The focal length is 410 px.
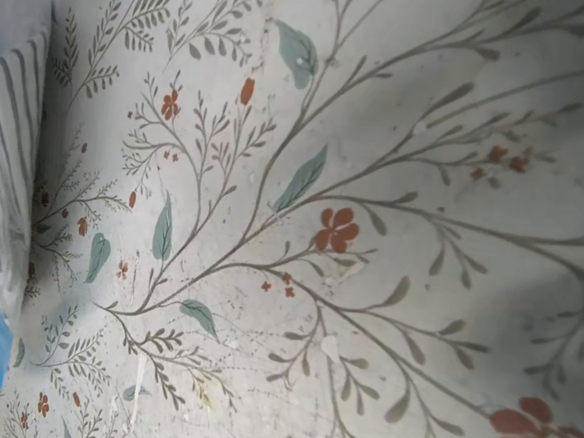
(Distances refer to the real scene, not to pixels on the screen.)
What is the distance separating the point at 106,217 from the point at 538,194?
7.72 inches

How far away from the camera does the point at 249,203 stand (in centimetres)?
17.4

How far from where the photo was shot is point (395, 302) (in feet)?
0.467

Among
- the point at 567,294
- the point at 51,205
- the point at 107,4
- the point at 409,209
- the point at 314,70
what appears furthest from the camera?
the point at 51,205

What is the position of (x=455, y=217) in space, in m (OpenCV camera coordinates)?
(0.045, 0.000, 0.137)

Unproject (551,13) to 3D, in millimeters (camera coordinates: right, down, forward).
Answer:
(63, -48, 132)

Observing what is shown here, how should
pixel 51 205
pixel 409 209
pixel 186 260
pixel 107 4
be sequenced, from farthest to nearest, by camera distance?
1. pixel 51 205
2. pixel 107 4
3. pixel 186 260
4. pixel 409 209

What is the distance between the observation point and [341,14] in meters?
0.161

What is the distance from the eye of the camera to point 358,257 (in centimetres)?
15.0

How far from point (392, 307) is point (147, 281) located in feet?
0.402

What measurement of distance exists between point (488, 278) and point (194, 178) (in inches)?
4.79

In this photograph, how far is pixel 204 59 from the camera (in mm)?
195

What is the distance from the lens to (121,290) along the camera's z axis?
0.214 meters

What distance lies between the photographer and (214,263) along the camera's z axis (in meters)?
0.181

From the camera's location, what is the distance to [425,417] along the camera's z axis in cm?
13.4

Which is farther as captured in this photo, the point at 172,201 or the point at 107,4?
the point at 107,4

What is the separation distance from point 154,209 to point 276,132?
0.254 feet

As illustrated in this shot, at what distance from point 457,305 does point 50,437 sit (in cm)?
26.5

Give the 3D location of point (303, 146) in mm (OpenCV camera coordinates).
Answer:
(2, -25, 164)

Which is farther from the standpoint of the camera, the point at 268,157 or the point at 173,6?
the point at 173,6

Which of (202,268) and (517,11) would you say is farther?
(202,268)

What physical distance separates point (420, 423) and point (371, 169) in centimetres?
7.7

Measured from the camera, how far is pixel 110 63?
232 mm
